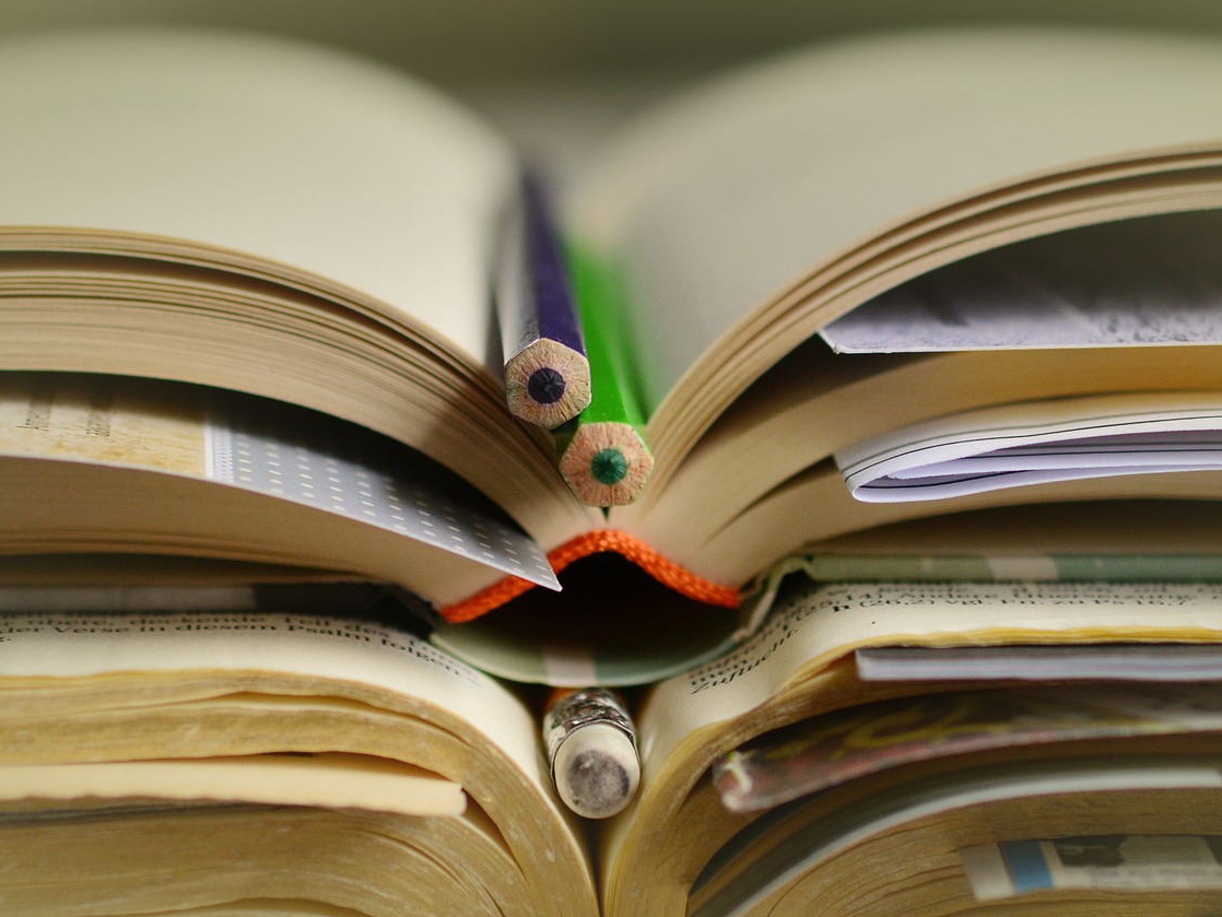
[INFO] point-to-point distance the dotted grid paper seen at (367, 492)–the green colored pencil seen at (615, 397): 2.2cm
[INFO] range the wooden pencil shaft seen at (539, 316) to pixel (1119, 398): 4.9cm
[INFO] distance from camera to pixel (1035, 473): 11.4cm
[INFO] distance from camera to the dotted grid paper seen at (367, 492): 11.5cm
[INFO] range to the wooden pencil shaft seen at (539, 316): 11.4cm
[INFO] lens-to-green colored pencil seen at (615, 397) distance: 11.3cm
